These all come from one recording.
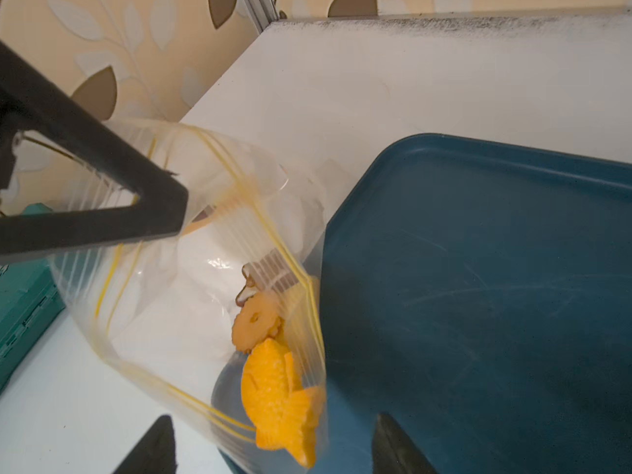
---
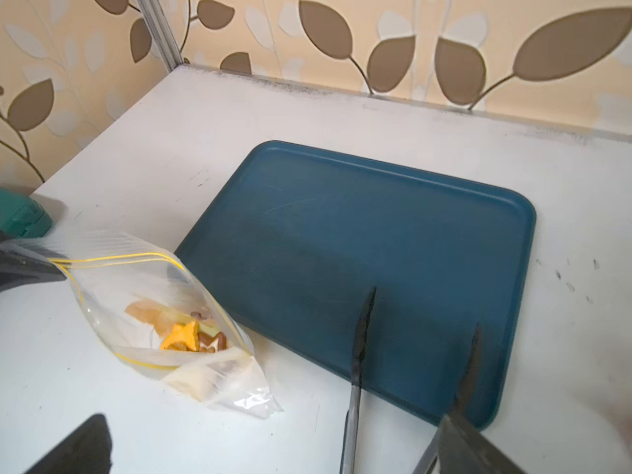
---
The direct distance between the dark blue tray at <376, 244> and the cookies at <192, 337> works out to 239 mm.
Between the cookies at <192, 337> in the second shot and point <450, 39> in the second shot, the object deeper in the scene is point <450, 39> in the second shot.
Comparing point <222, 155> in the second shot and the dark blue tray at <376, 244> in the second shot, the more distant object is point <222, 155> in the second shot.
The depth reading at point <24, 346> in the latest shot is 374 mm.
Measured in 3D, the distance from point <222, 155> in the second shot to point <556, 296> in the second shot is 471 mm.
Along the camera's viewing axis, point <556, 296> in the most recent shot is 356 mm out.
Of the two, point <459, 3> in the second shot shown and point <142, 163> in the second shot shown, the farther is point <142, 163> in the second shot shown.
